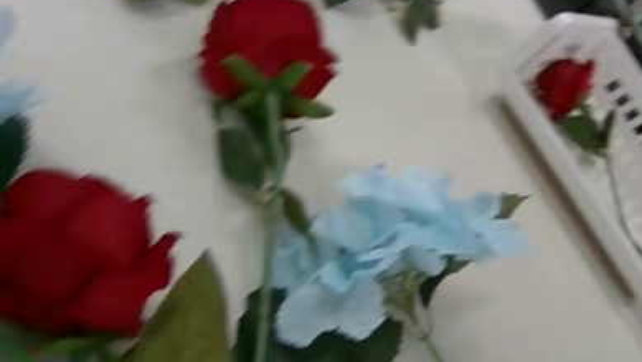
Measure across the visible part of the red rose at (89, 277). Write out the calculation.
True span ≈ 6.3 cm
Endpoints: (89, 177), (89, 334)
Apparent span = 334 - 177 = 157 px
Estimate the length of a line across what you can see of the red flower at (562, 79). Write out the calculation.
True span ≈ 6.4 cm
Endpoints: (547, 64), (582, 99)
Apparent span = sqrt((582 - 547)^2 + (99 - 64)^2) = 49 px
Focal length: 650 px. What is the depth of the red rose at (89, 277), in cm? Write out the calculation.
Depth = focal length * true span / apparent span = 650 * 6.3 / 157 = 26.1 cm
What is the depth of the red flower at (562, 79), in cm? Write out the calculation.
Depth = focal length * true span / apparent span = 650 * 6.4 / 49 = 84.9 cm
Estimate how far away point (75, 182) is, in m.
0.256
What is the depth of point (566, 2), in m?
4.747
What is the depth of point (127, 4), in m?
0.424
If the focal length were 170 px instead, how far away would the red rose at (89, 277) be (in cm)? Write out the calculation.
Depth = focal length * true span / apparent span = 170 * 6.3 / 157 = 6.8 cm
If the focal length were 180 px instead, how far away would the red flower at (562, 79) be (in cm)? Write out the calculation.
Depth = focal length * true span / apparent span = 180 * 6.4 / 49 = 23.5 cm
